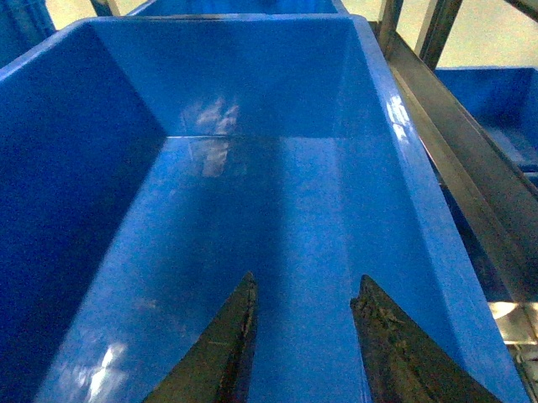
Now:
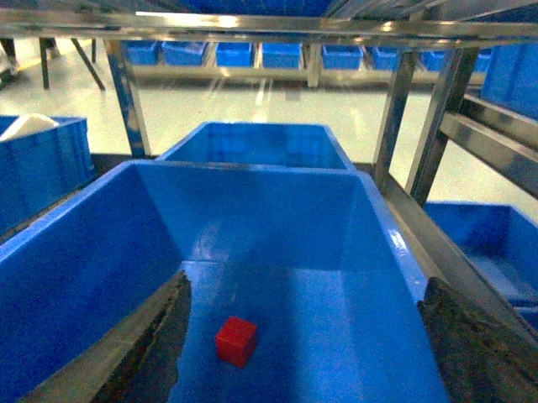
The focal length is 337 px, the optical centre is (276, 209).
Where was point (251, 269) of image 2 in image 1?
[239, 140]
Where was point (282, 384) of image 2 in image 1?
[267, 244]
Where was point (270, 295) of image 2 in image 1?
[257, 165]
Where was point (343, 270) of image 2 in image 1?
[335, 137]
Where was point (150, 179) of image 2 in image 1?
[111, 41]
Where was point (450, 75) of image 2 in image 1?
out of view
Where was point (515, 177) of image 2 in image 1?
out of view
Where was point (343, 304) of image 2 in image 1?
[333, 170]
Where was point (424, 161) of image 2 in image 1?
[439, 13]
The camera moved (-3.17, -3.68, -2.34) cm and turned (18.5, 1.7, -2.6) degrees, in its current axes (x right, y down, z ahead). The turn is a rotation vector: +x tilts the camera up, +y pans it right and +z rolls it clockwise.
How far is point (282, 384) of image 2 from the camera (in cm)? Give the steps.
Match in image 1: (267, 244)
Lens distortion: small
Corrected for the turn = (267, 244) rotated by (-18.5, -1.7, 2.6) degrees = (251, 361)
Parallax in x = 251 - 282 = -31 px
Pixels from centre = 251 - 276 = -25 px
Depth = (focal length * move right - pixels from centre * move ahead) / parallax = (337 * (-3.17) - (-25) * (-2.34)) / (-31) = (-1068.29 - 58.5) / (-31) = -1126.79 / (-31) = 36.3 cm
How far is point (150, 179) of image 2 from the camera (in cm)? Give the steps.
Match in image 1: (111, 41)
Lens distortion: small
Corrected for the turn = (111, 41) rotated by (-18.5, -1.7, 2.6) degrees = (121, 154)
Parallax in x = 121 - 150 = -29 px
Pixels from centre = 121 - 276 = -155 px
Depth = (focal length * move right - pixels from centre * move ahead) / parallax = (337 * (-3.17) - (-155) * (-2.34)) / (-29) = (-1068.29 - 362.7) / (-29) = -1430.99 / (-29) = 49.3 cm
